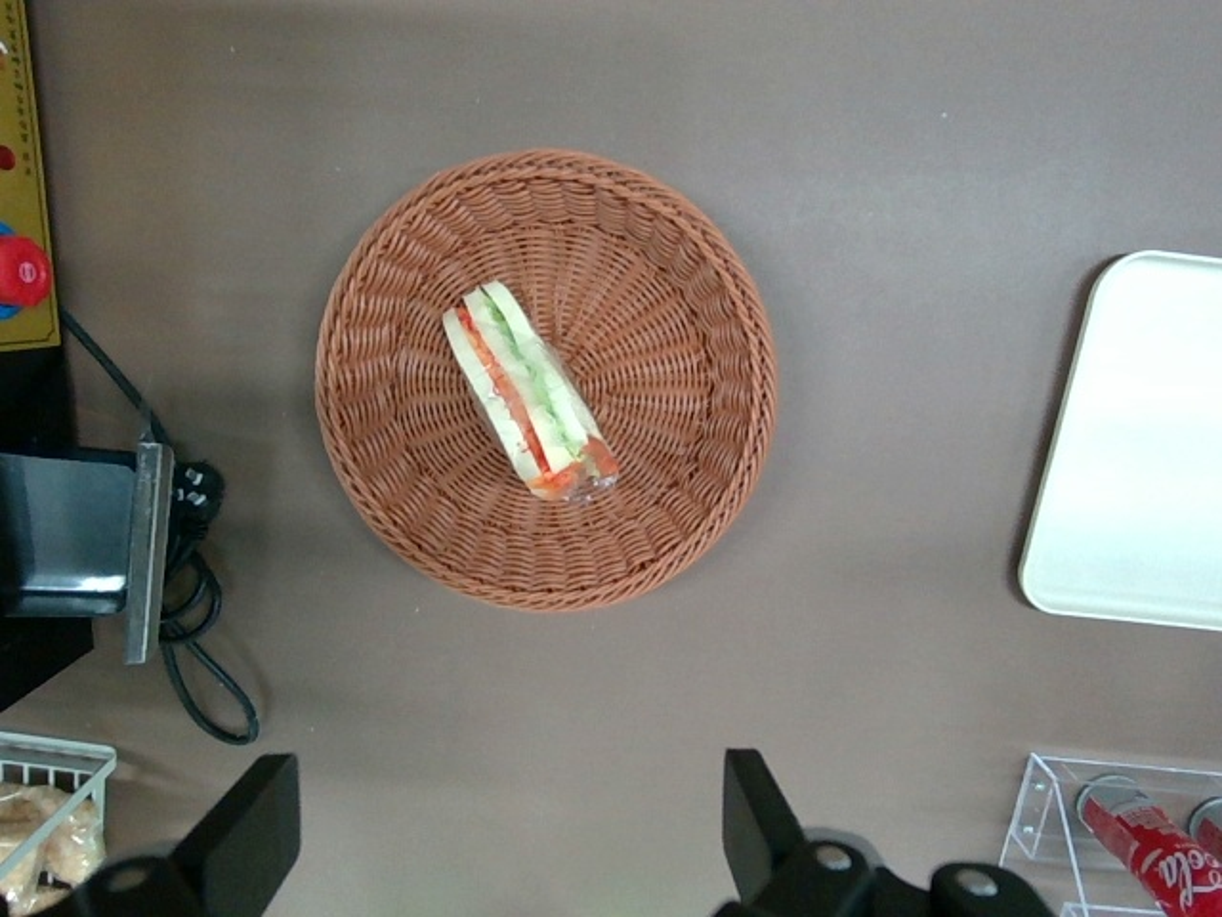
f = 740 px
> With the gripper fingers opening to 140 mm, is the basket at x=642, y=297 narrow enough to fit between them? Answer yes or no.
no
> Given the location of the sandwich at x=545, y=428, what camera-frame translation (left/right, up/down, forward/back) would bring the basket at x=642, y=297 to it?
57 mm to the left, then 93 mm down, then 82 mm back
